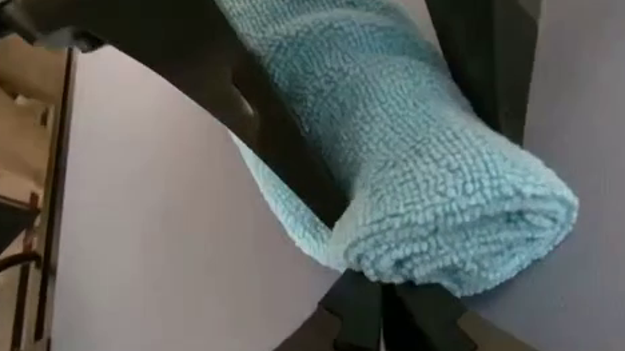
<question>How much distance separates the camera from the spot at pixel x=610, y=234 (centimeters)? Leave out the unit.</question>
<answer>11.5</answer>
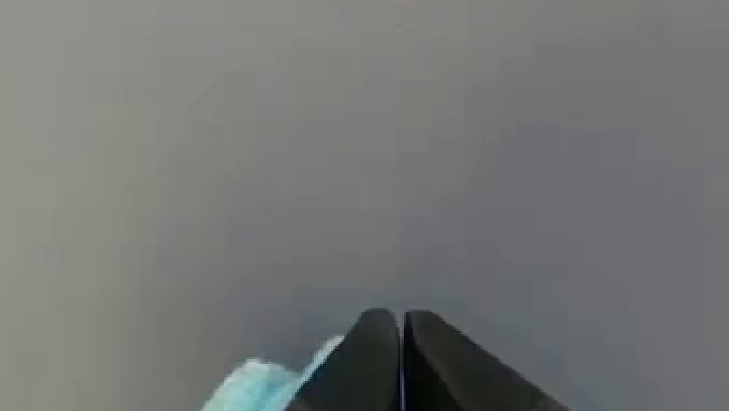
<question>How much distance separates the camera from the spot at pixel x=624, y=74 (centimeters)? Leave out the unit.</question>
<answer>11.9</answer>
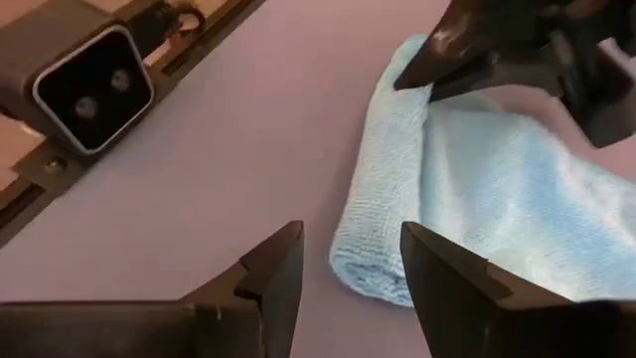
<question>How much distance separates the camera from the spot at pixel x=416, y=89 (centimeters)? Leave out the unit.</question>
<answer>19.9</answer>
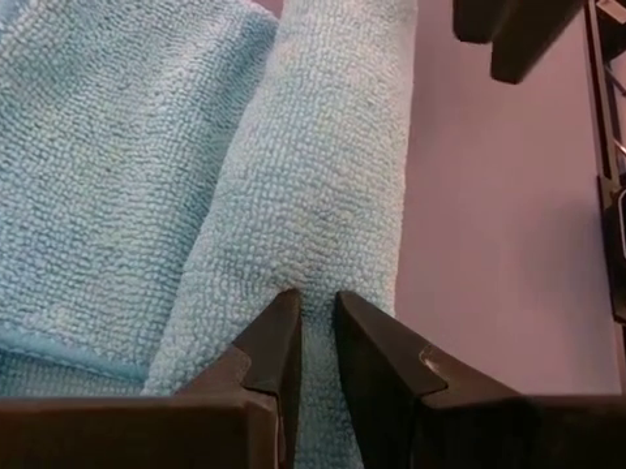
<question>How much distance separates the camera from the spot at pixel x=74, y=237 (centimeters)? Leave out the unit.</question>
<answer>10.6</answer>
